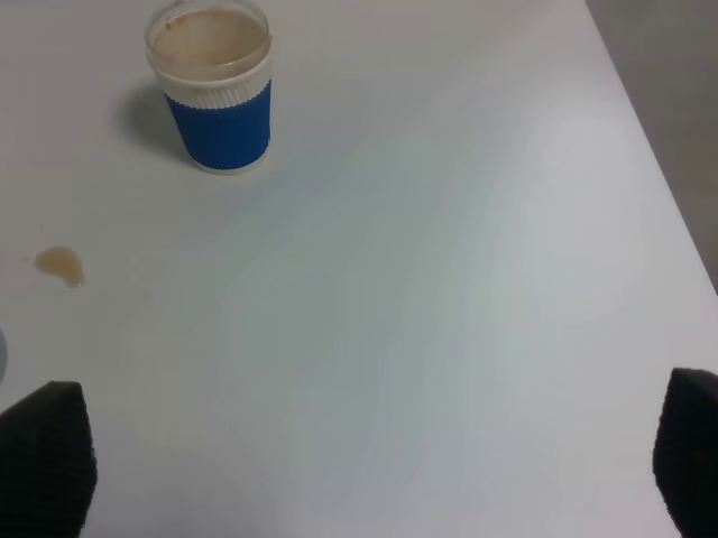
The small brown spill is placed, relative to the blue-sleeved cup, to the left in this shot.
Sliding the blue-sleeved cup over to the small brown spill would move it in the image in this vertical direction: down.
